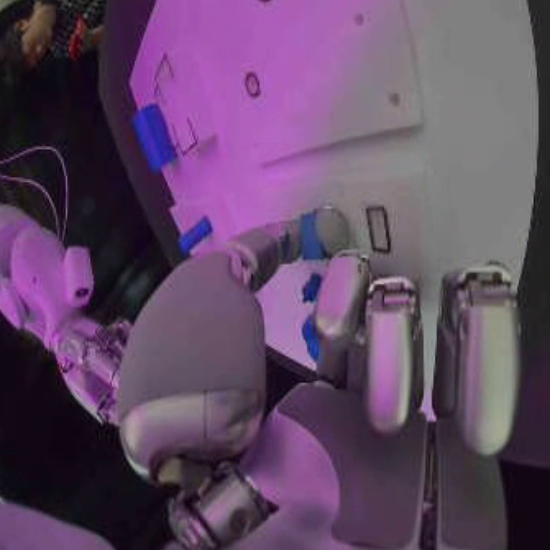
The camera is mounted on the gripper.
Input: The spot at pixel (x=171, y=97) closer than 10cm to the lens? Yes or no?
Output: no
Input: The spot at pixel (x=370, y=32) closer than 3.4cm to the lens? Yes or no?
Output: no
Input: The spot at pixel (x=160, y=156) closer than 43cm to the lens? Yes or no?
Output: yes
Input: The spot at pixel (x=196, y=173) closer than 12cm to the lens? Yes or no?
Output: no
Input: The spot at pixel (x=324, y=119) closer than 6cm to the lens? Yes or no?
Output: no
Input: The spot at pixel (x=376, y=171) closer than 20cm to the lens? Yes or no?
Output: yes
